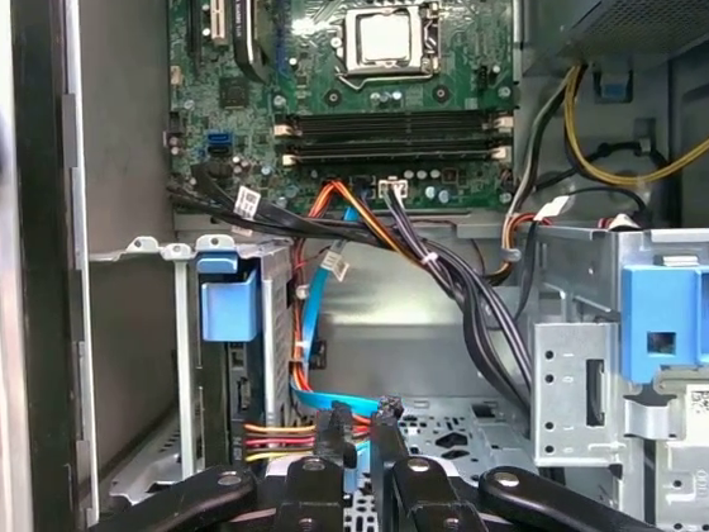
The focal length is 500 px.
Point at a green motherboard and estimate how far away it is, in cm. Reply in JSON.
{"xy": [342, 51], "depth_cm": 35.4}
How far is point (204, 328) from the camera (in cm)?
22.5
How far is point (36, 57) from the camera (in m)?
0.21
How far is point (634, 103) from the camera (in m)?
0.35
